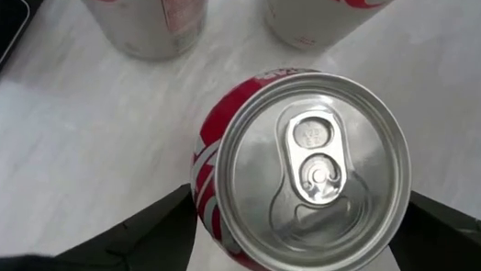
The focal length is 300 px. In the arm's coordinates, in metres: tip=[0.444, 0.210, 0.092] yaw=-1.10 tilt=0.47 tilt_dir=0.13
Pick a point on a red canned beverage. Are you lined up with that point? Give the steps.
Red canned beverage: pixel (313, 15)
Going straight down, the gripper lands at: (291, 205)
Offset right in the picture: about 0.024 m
Offset up in the picture: about 0.097 m
Picture right, in the arm's axes = (cos(yaw), sin(yaw)) = (cos(-1.10), sin(-1.10)) = (0.454, -0.891)
Picture up, in the arm's axes = (-sin(yaw), cos(yaw)) = (0.891, 0.454)
Move = offset right * picture right + offset up * picture up = 0.024 * (0.454, -0.891) + 0.097 * (0.891, 0.454) = (0.097, 0.023) m
Goal = tip + move = (0.444, 0.210) + (0.097, 0.023) = (0.541, 0.233) m
Length of the move = sqrt(0.097^2 + 0.023^2) = 0.100 m
Lined up (within 0.02 m)? 0.100 >= 0.02, so no
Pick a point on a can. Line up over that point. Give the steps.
Can: pixel (301, 175)
Going straight down, the gripper lands at: (291, 205)
Offset right in the picture: about -0.006 m, after correcting for the viewing angle (in raw pixels, the point is right of the landing spot)
Offset up in the picture: about 0.011 m
Picture right, in the arm's axes = (cos(yaw), sin(yaw)) = (cos(-1.10), sin(-1.10)) = (0.454, -0.891)
Picture up, in the arm's axes = (-sin(yaw), cos(yaw)) = (0.891, 0.454)
Move = offset right * picture right + offset up * picture up = -0.006 * (0.454, -0.891) + 0.011 * (0.891, 0.454) = (0.007, 0.010) m
Goal = tip + move = (0.444, 0.210) + (0.007, 0.010) = (0.451, 0.220) m
Length of the move = sqrt(0.007^2 + 0.010^2) = 0.012 m
Lined up before the move (within 0.02 m)? 0.012 < 0.02, so yes
